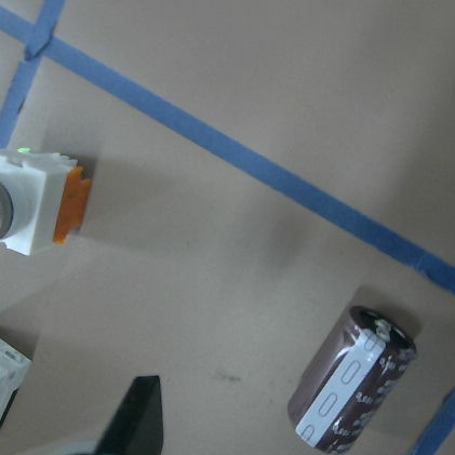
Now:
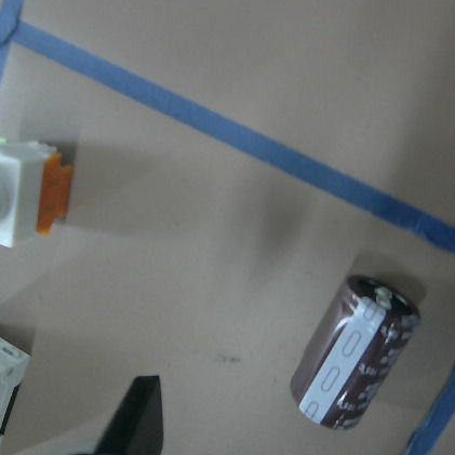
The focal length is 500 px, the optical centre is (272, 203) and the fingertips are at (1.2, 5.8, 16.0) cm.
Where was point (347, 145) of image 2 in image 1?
[355, 180]
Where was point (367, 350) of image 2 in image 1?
[365, 379]
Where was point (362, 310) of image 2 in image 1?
[363, 341]
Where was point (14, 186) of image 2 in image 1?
[38, 196]
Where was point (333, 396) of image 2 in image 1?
[329, 421]
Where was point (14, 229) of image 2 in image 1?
[33, 238]
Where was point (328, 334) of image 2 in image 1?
[328, 361]
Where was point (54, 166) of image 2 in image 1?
[75, 179]
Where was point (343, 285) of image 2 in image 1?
[344, 315]
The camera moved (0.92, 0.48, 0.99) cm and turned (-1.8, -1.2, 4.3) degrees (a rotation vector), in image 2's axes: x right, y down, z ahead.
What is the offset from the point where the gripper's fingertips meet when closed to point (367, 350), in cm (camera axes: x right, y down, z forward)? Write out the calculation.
In image 1: (365, 379)
Lens distortion: small
Corrected for the turn = (365, 379) rotated by (1.8, 1.2, -4.3) degrees = (387, 354)
Shift in x = 387 − 367 = 20 px
Pixels from centre = 387 − 272 = 115 px
Depth = (focal length × move right − pixels from centre × move ahead) ÷ shift = (500 × 0.92 − 115 × 0.99) ÷ 20 = (460 − 113.85) ÷ 20 = 346.15 ÷ 20 = 17.3 cm
Right of the camera = (x − centre x) × depth ÷ focal length = (367 − 272) × 17.3 ÷ 500 = 3.3 cm
Down from the camera = (y − centre y) × depth ÷ focal length = (350 − 203) × 17.3 ÷ 500 = 5.1 cm
Offset = (right, down, depth) − fingertips = (3.3, 5.1, 17.3) − (1.2, 5.8, 16.0) = (2.1, -0.7, 1.3) cm
Is that point where the fingertips would close? maybe
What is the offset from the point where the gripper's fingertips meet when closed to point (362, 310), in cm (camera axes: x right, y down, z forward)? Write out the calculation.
In image 1: (363, 341)
Lens distortion: small
Corrected for the turn = (363, 341) rotated by (1.8, 1.2, -4.3) degrees = (383, 317)
Shift in x = 383 − 362 = 21 px
Pixels from centre = 383 − 272 = 111 px
Depth = (focal length × move right − pixels from centre × move ahead) ÷ shift = (500 × 0.92 − 111 × 0.99) ÷ 21 = (460 − 109.89) ÷ 21 = 350.11 ÷ 21 = 16.7 cm
Right of the camera = (x − centre x) × depth ÷ focal length = (362 − 272) × 16.7 ÷ 500 = 3.0 cm
Down from the camera = (y − centre y) × depth ÷ focal length = (310 − 203) × 16.7 ÷ 500 = 3.6 cm
Offset = (right, down, depth) − fingertips = (3.0, 3.6, 16.7) − (1.2, 5.8, 16.0) = (1.8, -2.2, 0.7) cm
Is that point where the fingertips would close? no
